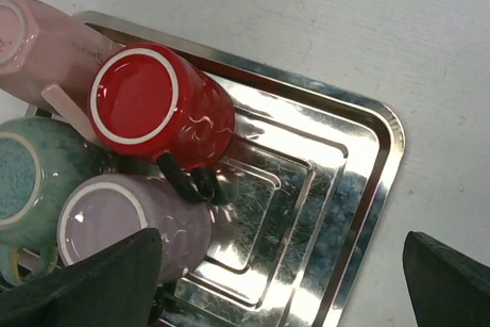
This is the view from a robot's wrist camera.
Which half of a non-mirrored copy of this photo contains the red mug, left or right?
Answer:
left
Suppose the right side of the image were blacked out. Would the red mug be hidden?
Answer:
no
